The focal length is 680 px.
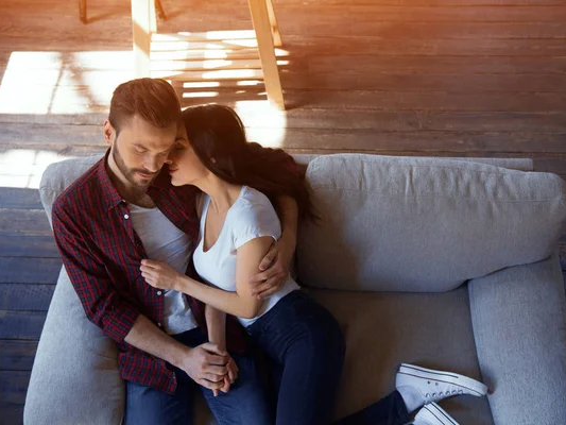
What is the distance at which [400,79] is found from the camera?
3.21 meters

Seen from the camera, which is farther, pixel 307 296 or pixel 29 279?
pixel 29 279

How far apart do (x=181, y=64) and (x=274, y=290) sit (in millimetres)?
1580

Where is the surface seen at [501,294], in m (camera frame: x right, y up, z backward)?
(0.61, -0.23, -1.91)

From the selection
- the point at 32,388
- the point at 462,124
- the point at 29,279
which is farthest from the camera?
the point at 462,124

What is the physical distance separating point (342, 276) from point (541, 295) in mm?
550

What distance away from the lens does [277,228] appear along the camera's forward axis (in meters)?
1.80

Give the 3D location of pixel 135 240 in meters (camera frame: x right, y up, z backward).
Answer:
(-0.39, -0.07, -1.79)

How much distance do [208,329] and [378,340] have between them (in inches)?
19.0

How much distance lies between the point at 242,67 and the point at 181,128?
1465mm

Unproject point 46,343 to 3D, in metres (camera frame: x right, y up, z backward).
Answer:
(-0.61, -0.34, -1.77)

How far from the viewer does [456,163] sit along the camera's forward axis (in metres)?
1.93

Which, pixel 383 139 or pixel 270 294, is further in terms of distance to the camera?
pixel 383 139

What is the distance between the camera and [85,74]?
3.22 m

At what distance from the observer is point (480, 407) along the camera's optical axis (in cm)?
180

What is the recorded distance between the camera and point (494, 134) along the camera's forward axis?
3014mm

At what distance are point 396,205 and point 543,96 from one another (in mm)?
1632

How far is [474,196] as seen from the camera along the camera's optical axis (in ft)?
6.12

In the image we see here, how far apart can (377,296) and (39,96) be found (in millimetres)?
1944

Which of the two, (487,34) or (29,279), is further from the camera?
(487,34)

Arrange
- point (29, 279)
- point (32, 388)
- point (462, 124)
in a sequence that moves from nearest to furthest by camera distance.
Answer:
1. point (32, 388)
2. point (29, 279)
3. point (462, 124)

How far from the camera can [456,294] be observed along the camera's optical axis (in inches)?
80.4

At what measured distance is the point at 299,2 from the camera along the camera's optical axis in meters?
3.50
